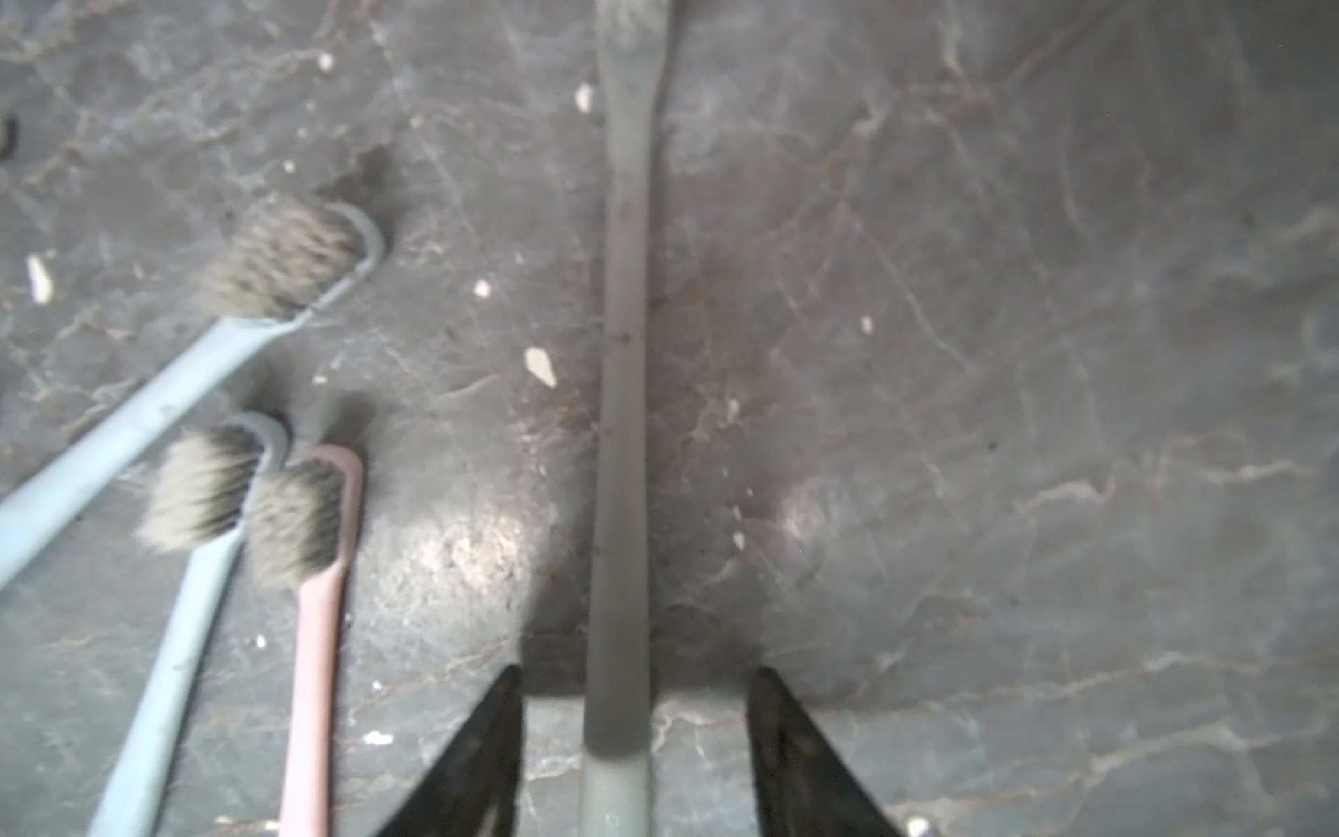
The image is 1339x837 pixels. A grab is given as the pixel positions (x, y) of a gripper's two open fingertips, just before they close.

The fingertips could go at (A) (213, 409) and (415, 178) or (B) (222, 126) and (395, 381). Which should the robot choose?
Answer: B

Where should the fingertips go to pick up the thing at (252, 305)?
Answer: [[190, 190], [353, 389]]

